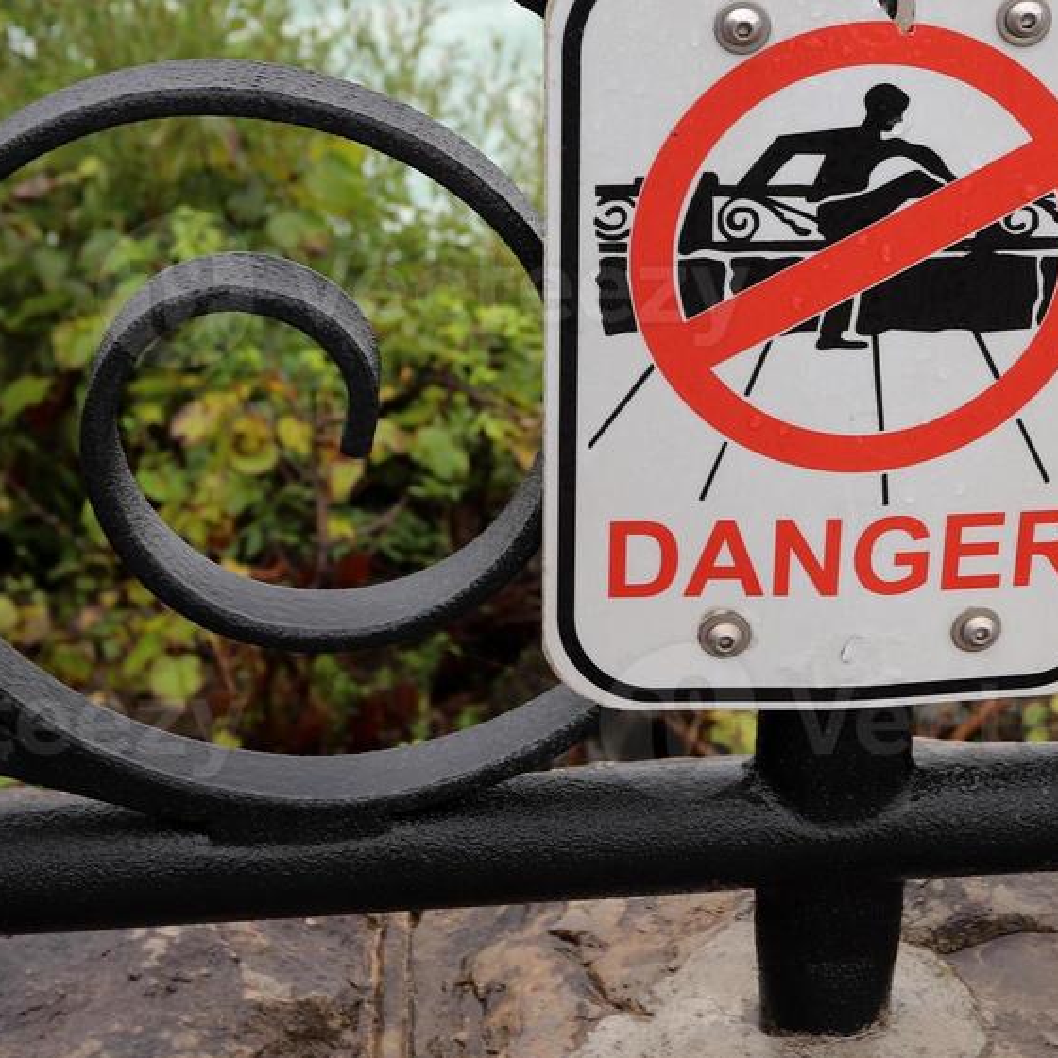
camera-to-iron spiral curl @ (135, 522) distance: 1.22 metres
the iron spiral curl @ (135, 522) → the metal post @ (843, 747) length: 0.31 metres
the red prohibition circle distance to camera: 1.18 metres
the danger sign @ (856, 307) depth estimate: 1.20 metres
